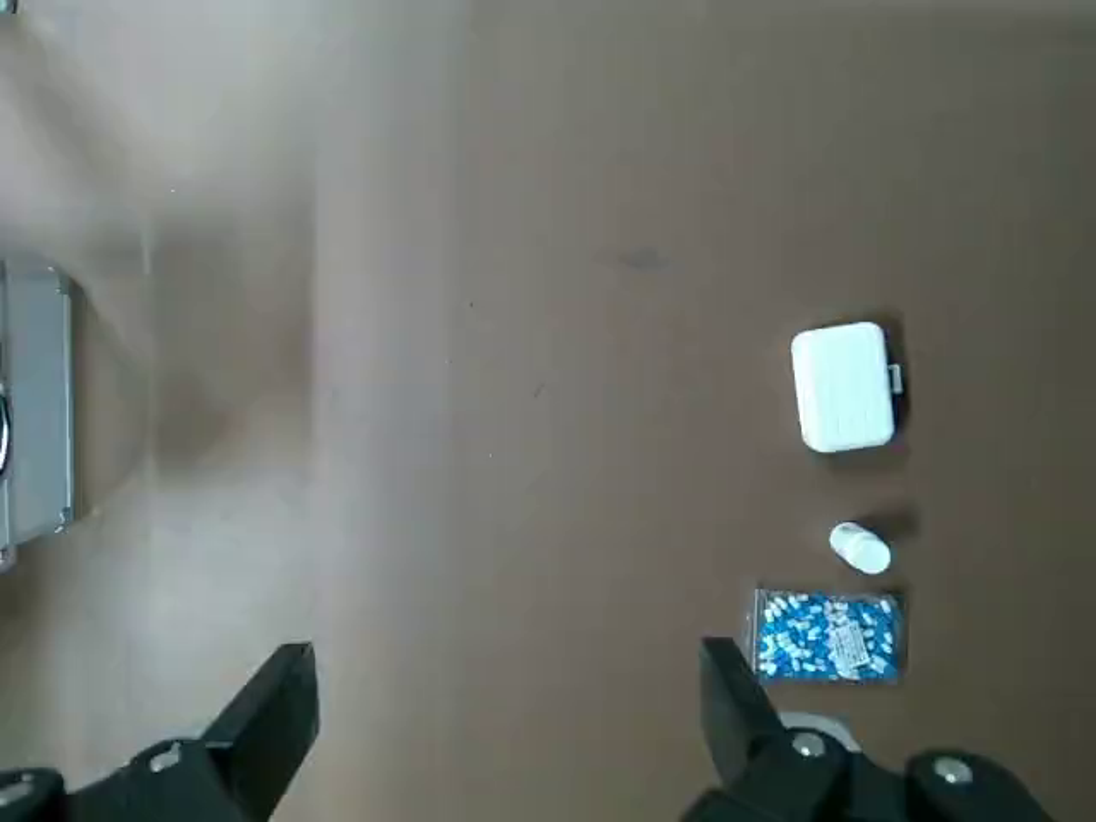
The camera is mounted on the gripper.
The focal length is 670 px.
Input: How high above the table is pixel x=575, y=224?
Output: 0mm
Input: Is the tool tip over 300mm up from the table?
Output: yes
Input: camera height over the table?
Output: 616mm
